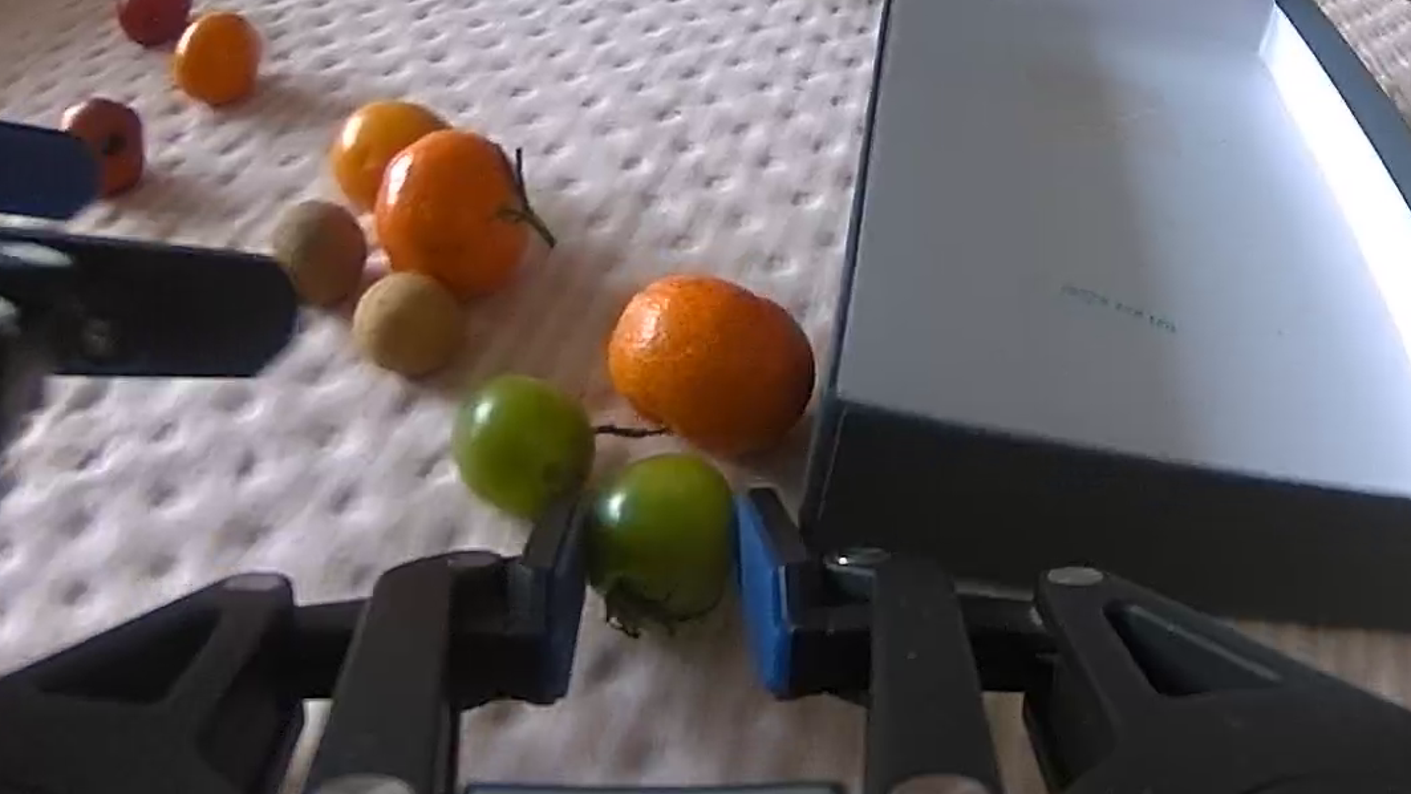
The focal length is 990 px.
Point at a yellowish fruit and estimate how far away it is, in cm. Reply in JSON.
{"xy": [406, 325], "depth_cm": 20.8}
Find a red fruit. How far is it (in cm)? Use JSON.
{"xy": [155, 1], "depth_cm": 34.4}
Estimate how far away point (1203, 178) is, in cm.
29.0
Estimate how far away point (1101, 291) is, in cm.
24.8
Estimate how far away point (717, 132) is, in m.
0.301
